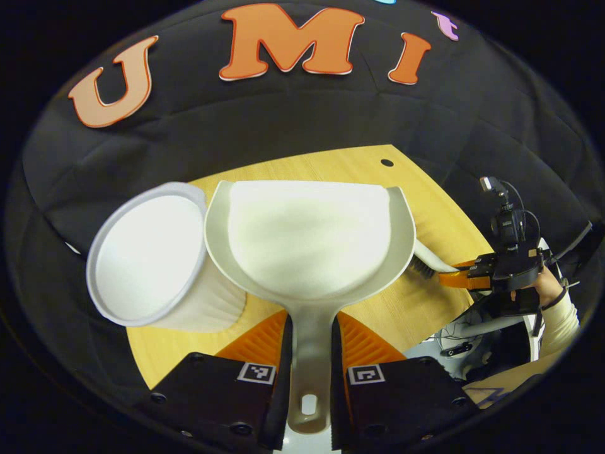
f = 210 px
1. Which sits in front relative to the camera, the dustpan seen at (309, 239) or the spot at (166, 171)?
the dustpan seen at (309, 239)
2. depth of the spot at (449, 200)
0.38 metres
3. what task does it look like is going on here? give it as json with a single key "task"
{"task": "sweeping up with a brush and dustpan"}
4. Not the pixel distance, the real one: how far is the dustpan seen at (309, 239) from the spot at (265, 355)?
0.11 metres
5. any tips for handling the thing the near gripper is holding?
keep a firm grip on its handle and hold it level so nothing spills off.
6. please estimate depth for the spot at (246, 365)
0.06 metres
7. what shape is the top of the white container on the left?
round, roughly circular
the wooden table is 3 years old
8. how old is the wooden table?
the wooden table is 3 years old.
